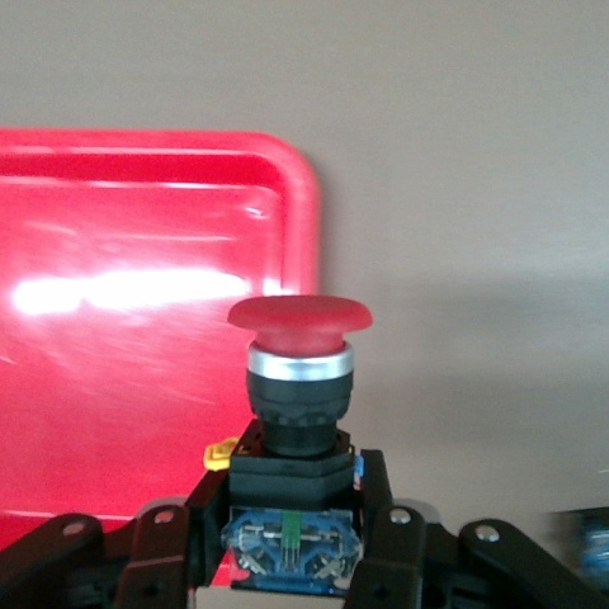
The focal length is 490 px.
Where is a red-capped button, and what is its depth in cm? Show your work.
Pixel: (296, 326)
Endpoints: (239, 326), (368, 326)
Apparent size = 368 − 239 = 129 px
Real size ≈ 3.4 cm
Depth = focal length × real size / apparent size = 490 × 3.4 / 129 = 12.9 cm
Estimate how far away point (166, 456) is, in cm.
31.3
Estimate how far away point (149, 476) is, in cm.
31.4
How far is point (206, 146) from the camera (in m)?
0.28
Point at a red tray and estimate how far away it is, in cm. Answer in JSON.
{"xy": [88, 256], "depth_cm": 31.1}
